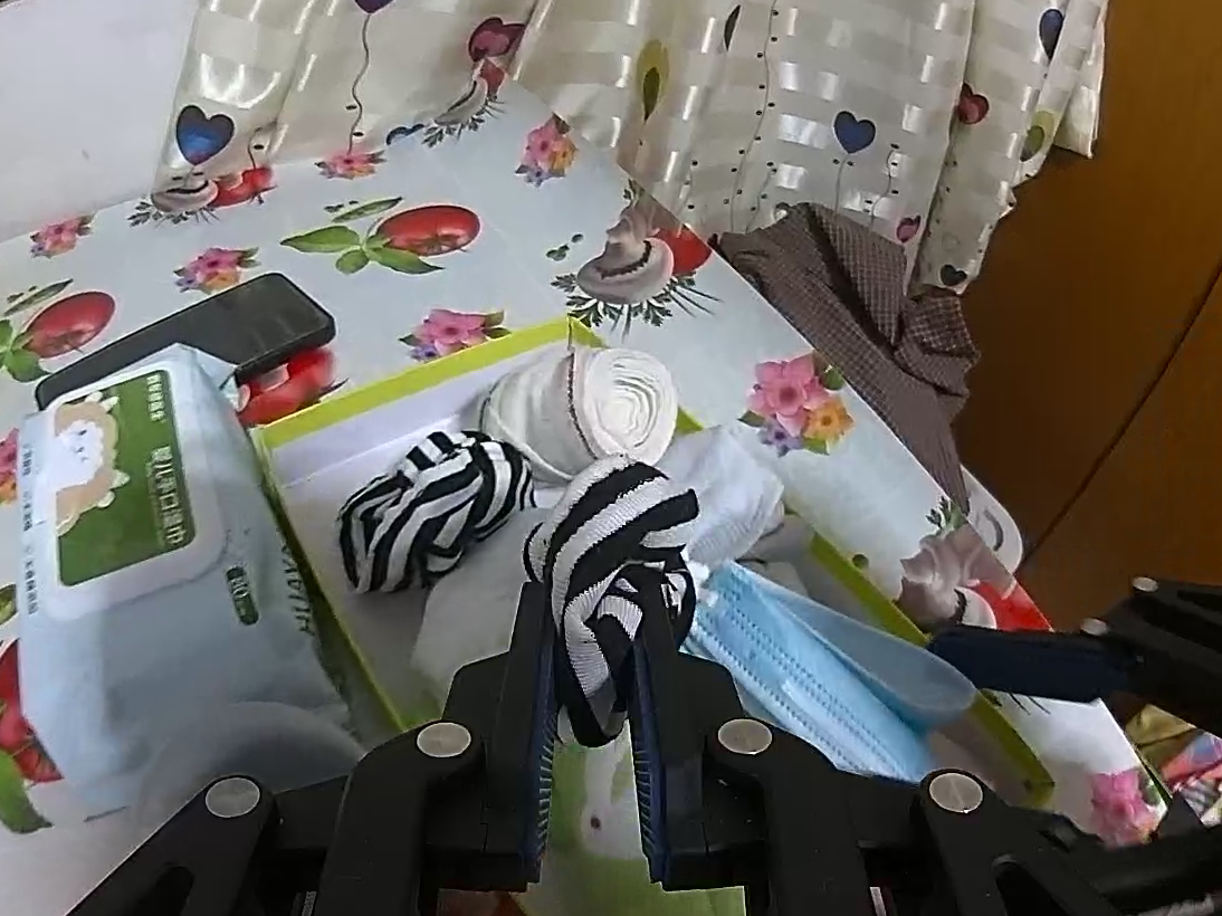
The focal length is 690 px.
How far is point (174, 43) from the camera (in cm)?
37.5
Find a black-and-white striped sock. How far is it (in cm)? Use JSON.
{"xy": [621, 525], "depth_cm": 11.0}
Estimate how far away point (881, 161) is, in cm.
68.5
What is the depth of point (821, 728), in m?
0.15
